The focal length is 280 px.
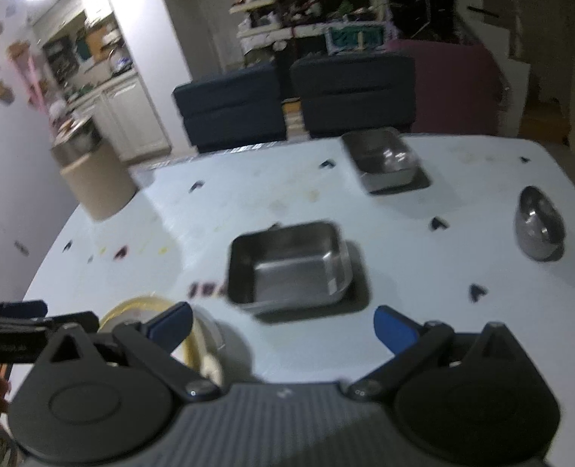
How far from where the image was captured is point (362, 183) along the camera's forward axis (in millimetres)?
412

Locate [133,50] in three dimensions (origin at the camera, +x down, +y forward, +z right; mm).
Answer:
(-1452, 1609, -1195)

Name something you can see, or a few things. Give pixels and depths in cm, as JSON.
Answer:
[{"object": "square steel dish", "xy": [290, 265], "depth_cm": 37.1}]

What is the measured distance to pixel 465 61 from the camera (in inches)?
50.92

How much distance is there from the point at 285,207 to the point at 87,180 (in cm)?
42.2

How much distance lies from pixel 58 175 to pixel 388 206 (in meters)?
1.243

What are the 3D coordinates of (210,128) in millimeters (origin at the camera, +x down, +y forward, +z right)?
(-377, 927, -271)

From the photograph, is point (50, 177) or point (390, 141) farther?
point (50, 177)

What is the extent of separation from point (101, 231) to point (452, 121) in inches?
79.71

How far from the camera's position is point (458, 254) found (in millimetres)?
325

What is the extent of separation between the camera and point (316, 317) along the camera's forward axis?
313mm

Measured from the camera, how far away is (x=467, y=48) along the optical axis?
4.028ft

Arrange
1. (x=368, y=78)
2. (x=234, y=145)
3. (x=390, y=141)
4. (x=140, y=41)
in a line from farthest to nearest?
(x=140, y=41), (x=234, y=145), (x=368, y=78), (x=390, y=141)

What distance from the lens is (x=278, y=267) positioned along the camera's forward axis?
0.372 metres

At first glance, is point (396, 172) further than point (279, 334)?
Yes

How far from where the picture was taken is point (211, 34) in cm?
190.2

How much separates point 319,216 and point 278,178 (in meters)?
0.129

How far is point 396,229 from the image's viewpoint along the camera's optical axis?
0.374m
